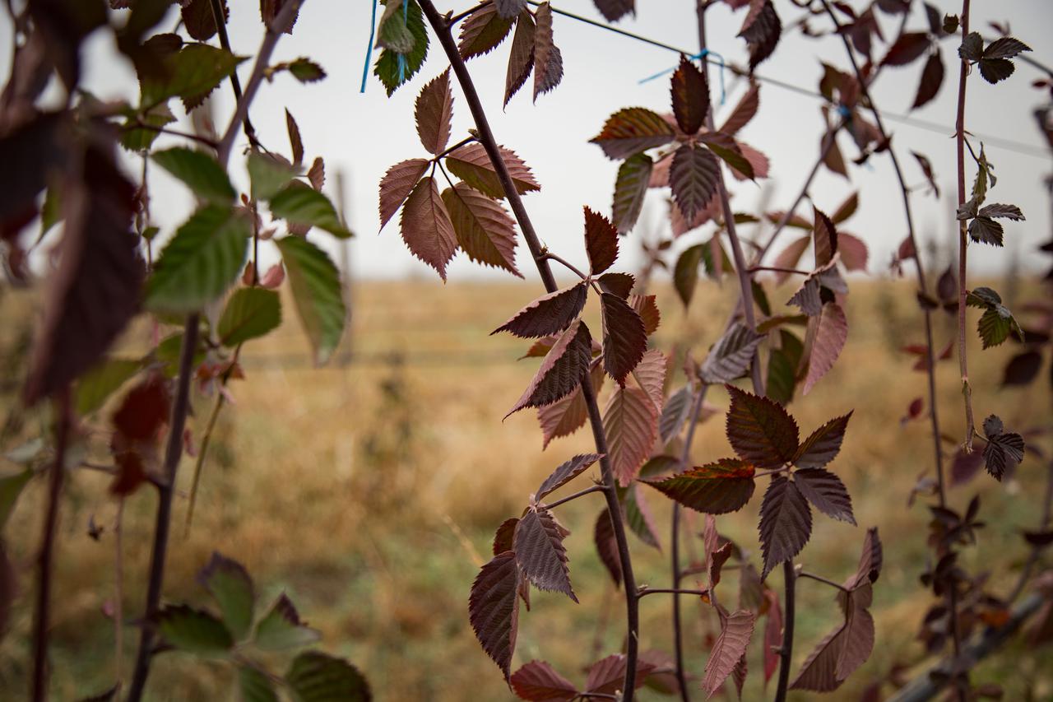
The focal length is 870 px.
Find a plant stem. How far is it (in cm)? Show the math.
Pixel: (166, 505)
Opposite edges: (135, 701), (195, 312)
Apparent span = sqrt((195 - 135)^2 + (701 - 312)^2) = 394 px
Real span ≈ 20.5 cm
Distance from the camera = focal length * real span / apparent span = 870 * 20.5 / 394 = 45.3 cm
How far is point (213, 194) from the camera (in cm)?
42.8
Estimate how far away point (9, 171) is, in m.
0.34
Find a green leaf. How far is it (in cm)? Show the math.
Pixel: (315, 293)
Opposite edges: (296, 236), (331, 353)
Apparent span = sqrt((331 - 296)^2 + (353 - 236)^2) = 122 px
Real span ≈ 6.5 cm
Distance from the camera = focal length * real span / apparent span = 870 * 6.5 / 122 = 46.4 cm
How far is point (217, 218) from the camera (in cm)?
41.8
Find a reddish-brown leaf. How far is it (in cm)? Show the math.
Pixel: (86, 276)
Opposite edges: (61, 388), (112, 156)
Apparent span = sqrt((112 - 61)^2 + (388 - 156)^2) = 238 px
Real span ≈ 9.2 cm
Distance from the camera = focal length * real span / apparent span = 870 * 9.2 / 238 = 33.6 cm
